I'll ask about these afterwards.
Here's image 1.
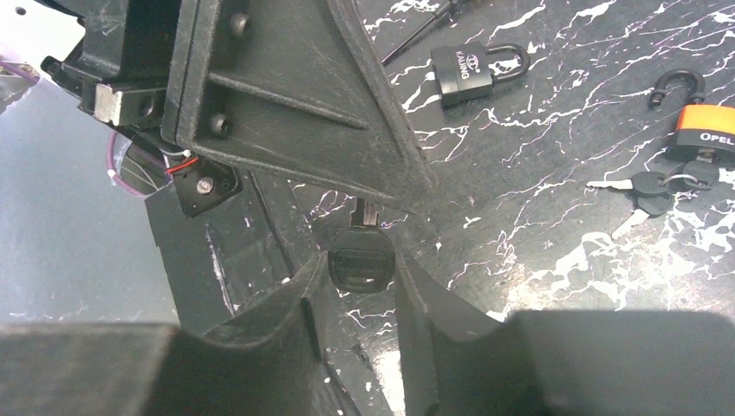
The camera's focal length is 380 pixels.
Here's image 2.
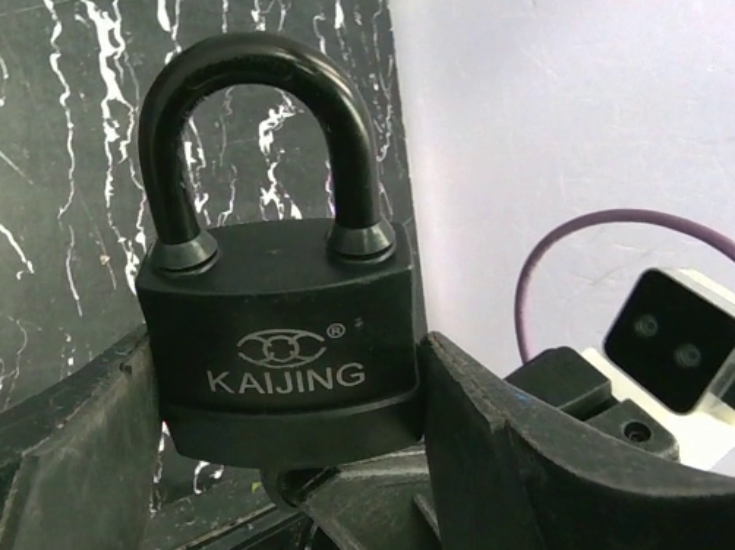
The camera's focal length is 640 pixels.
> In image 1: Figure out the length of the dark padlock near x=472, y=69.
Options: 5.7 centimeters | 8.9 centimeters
8.9 centimeters
